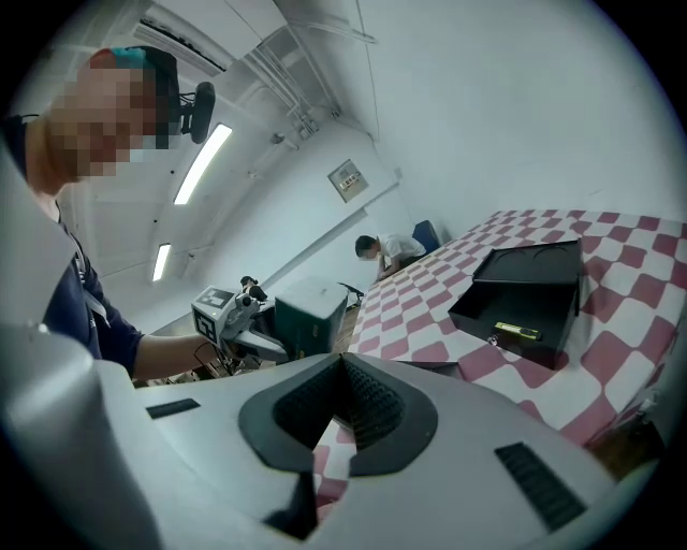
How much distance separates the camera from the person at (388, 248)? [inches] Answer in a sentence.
From the lens, the person at (388, 248) is about 64.7 inches away.
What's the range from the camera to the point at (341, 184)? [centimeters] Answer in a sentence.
Seen from the camera, the point at (341, 184) lies at a depth of 246.5 centimeters.
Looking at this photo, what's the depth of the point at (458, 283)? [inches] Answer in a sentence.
In camera coordinates, the point at (458, 283) has a depth of 19.0 inches.
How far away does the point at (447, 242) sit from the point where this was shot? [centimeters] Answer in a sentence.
Measured from the camera, the point at (447, 242) is 198.6 centimeters away.
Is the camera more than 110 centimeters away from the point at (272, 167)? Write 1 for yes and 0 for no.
1
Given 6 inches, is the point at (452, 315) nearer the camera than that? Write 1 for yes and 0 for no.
0
